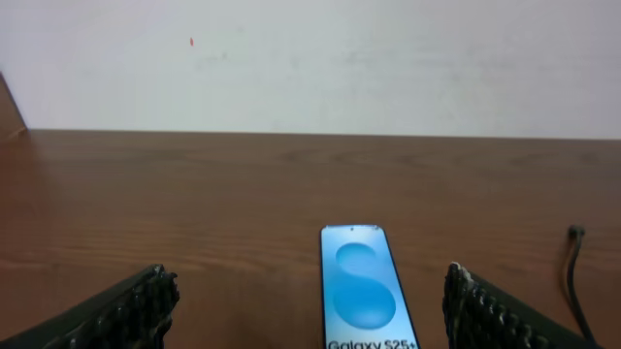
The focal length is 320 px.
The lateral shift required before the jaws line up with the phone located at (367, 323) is 46 mm right.
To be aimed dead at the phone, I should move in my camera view down.
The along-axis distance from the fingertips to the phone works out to 110 mm.
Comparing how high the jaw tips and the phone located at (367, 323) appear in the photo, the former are higher.
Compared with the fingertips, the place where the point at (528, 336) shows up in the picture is lower.
